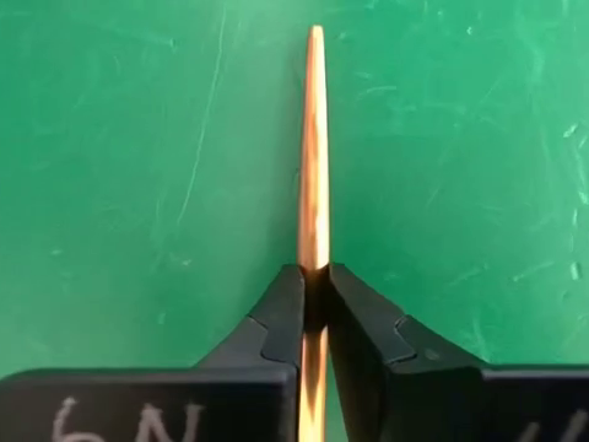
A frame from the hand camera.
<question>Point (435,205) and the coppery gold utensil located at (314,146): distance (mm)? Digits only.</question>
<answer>34</answer>
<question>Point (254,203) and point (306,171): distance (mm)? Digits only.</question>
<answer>16</answer>
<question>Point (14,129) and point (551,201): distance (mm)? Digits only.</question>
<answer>145</answer>
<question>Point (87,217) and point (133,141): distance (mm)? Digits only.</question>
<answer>24</answer>
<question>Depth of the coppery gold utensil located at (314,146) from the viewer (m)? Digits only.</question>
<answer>0.104</answer>
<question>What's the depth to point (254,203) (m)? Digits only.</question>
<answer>0.105</answer>
